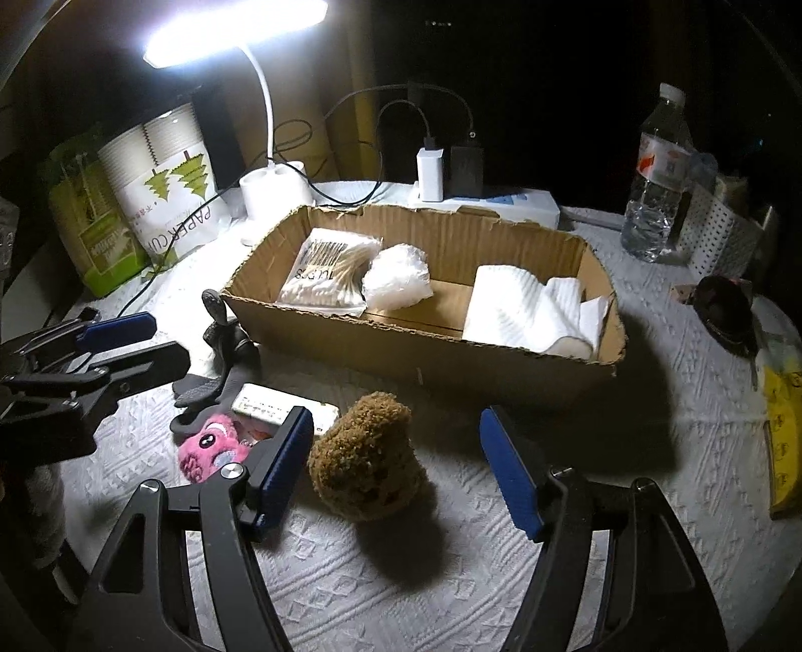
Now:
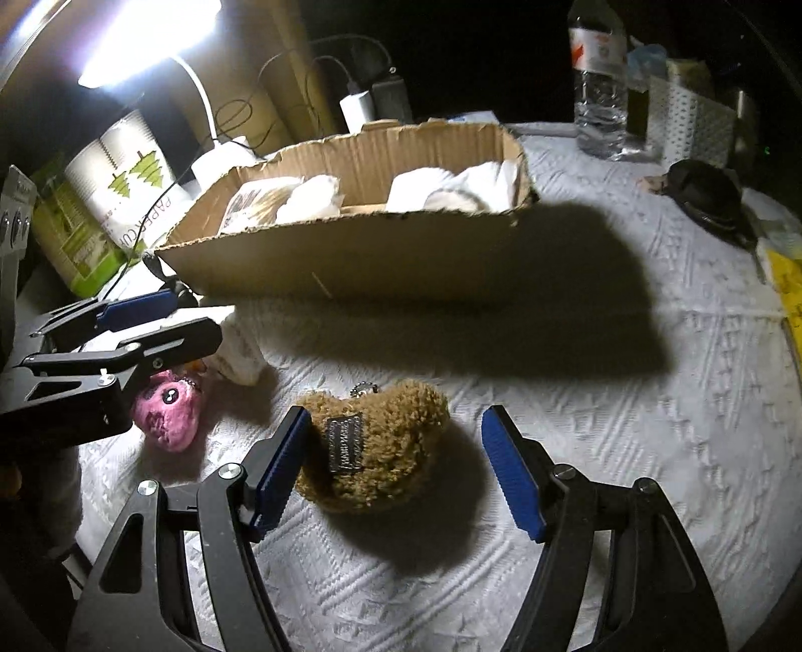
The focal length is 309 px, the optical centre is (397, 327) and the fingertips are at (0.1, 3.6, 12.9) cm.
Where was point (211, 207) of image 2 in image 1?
[277, 247]
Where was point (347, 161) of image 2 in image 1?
[433, 236]
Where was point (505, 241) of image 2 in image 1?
[601, 381]
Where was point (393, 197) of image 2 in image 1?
[478, 290]
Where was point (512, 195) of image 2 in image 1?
[600, 331]
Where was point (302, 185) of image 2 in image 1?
[385, 251]
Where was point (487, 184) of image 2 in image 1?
[572, 303]
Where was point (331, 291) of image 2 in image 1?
[424, 381]
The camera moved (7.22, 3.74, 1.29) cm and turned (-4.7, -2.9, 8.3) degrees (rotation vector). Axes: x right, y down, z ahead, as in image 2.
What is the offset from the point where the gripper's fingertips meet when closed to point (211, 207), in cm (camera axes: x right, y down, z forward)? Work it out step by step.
Same point in image 1: (277, 247)
Lens distortion: too large to triangulate
Depth ≈ 23.9 cm
Right of the camera ≈ -17.6 cm
Down from the camera ≈ -11.4 cm
From the fingertips = (right, down, depth) − fingertips = (-17.6, -11.4, 23.9) − (0.1, 3.6, 12.9) = (-17.7, -15.0, 11.0) cm
Is that point where the fingertips would close? no
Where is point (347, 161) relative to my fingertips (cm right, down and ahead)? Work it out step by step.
Same point in image 1: (433, 236)
Lens distortion: too large to triangulate
Depth ≈ 23.1 cm
Right of the camera ≈ -4.2 cm
Down from the camera ≈ -13.9 cm
From the fingertips = (right, down, depth) − fingertips = (-4.2, -13.9, 23.1) − (0.1, 3.6, 12.9) = (-4.3, -17.5, 10.2) cm
Is that point where the fingertips would close? no
